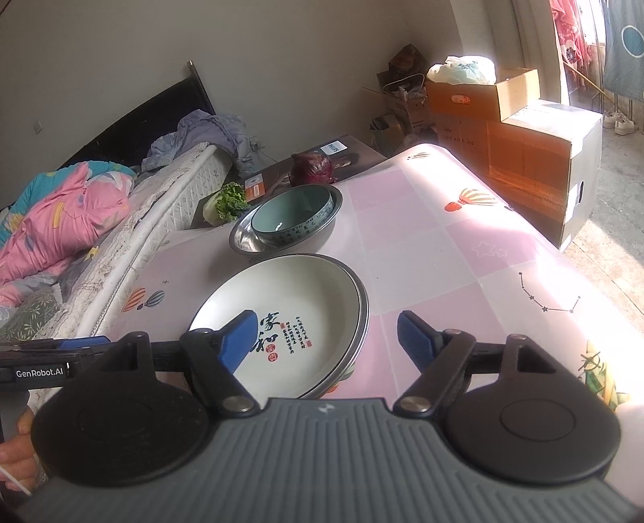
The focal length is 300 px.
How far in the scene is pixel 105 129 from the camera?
158.7 centimetres

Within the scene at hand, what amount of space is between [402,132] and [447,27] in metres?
0.653

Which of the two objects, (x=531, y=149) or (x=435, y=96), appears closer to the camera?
(x=531, y=149)

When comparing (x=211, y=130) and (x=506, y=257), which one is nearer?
(x=506, y=257)

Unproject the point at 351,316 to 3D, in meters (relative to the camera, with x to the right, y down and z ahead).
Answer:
(0.022, 0.059, 0.252)

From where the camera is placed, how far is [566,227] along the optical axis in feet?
2.339

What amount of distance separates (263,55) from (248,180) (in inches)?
44.51

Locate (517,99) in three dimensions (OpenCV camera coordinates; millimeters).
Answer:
(628, -480, 751)

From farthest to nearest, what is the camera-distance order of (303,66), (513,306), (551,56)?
1. (303,66)
2. (551,56)
3. (513,306)

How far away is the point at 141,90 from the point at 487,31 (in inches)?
80.35

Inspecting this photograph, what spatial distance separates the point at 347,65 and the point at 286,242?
1.662 m

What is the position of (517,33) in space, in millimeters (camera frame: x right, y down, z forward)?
(878, -979, 901)

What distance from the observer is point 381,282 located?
1.037 feet

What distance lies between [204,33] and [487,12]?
157.4 cm

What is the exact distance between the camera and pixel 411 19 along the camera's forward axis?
131.6 cm

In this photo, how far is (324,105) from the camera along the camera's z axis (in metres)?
1.734

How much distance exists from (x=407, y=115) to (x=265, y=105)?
0.863 m

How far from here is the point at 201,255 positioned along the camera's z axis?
508mm

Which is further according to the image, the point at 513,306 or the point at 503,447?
the point at 513,306

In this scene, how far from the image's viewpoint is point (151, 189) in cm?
96.5

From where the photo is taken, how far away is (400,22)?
143.2 cm

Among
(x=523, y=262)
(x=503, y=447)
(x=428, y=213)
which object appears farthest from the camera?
(x=428, y=213)

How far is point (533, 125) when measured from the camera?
2.205 feet
